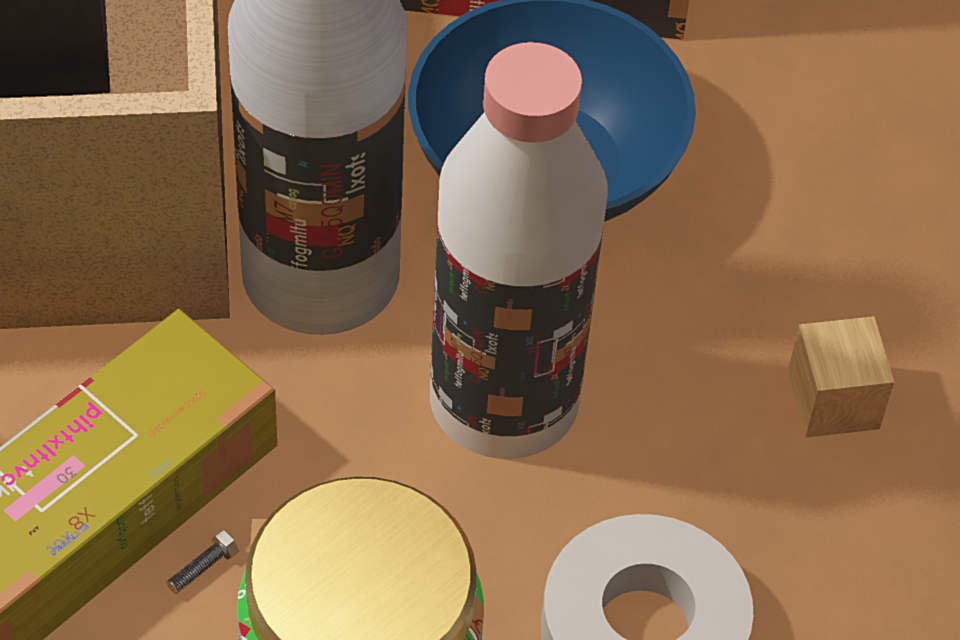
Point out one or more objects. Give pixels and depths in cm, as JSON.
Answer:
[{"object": "block", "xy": [840, 376], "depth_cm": 91.1}, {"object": "bottle", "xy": [516, 261], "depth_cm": 82.4}]

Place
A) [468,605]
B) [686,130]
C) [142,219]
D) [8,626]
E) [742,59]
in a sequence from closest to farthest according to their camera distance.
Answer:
[468,605], [8,626], [142,219], [686,130], [742,59]

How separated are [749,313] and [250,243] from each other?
0.191 metres

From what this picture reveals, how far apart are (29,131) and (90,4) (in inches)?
4.90

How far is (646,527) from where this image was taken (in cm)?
88.5

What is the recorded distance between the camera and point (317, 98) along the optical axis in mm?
839

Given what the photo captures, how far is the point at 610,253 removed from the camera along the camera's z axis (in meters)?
0.977

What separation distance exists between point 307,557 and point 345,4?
7.61 inches

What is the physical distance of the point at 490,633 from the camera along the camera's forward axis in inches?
34.63

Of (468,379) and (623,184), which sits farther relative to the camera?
(623,184)

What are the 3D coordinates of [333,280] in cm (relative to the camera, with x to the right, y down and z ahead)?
(-5.3, -1.4, 92.3)

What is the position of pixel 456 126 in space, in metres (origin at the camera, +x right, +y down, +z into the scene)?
(-0.009, -0.076, 0.997)

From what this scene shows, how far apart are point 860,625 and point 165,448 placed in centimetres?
24.9

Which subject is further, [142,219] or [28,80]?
[28,80]

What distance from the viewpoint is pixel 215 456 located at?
886 mm

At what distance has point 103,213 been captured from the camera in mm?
894

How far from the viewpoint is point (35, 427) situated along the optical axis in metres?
0.876

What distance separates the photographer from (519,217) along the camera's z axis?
81.4 centimetres
